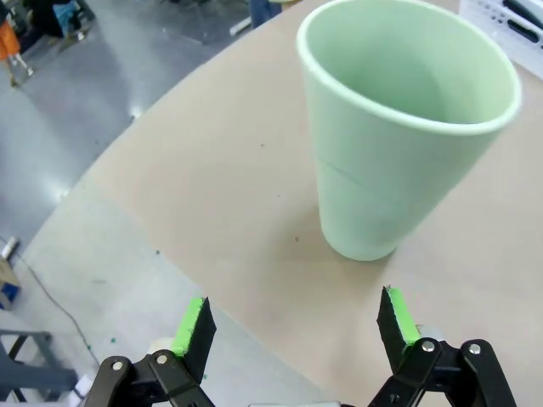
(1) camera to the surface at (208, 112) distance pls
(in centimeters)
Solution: 30.8 cm
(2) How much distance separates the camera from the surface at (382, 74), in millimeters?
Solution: 156 mm
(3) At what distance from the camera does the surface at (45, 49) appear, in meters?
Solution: 2.308 m
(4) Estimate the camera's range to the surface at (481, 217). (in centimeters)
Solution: 22.2 cm
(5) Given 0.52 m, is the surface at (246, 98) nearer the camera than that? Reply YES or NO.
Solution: YES
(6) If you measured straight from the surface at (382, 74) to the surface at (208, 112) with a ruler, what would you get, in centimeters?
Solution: 20.0 cm
